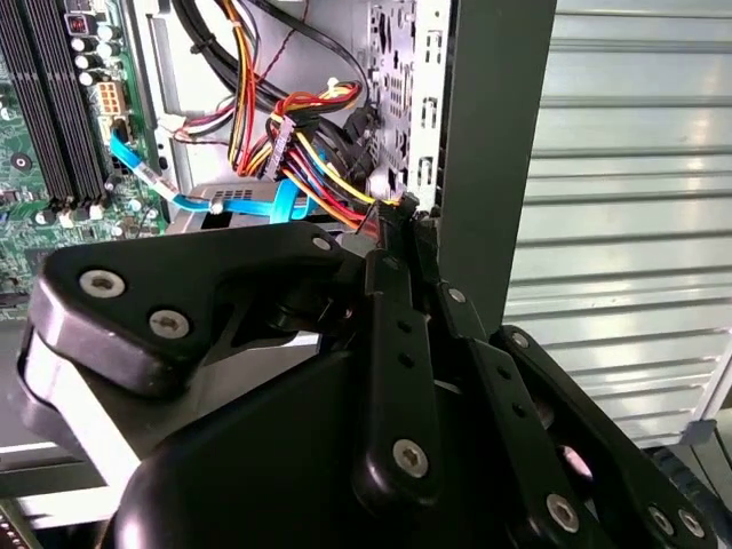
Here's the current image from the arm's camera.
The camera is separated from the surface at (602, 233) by 41 centimetres.
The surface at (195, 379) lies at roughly 8 centimetres from the camera.
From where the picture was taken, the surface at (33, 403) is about 8 centimetres away.
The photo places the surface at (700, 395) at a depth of 53 centimetres.
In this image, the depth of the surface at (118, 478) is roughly 6 centimetres.
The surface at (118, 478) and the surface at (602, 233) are 44 centimetres apart.
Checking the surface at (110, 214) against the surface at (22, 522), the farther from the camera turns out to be the surface at (22, 522).
